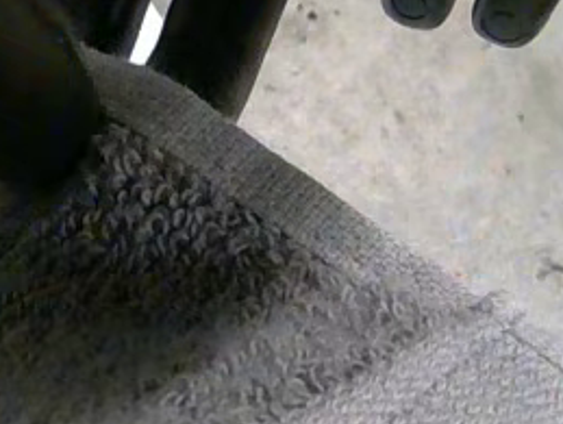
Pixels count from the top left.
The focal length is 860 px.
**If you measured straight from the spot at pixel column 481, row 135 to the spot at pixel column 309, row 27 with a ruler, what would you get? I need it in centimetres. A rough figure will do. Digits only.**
12

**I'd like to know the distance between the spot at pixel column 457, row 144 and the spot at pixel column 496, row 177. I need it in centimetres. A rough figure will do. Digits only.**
3

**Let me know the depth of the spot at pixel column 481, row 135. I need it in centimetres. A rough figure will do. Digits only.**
50

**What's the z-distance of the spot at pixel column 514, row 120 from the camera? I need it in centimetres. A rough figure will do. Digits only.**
50

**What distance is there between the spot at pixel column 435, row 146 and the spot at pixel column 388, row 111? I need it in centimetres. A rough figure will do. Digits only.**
3

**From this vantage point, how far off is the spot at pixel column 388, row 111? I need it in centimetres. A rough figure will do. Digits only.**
52

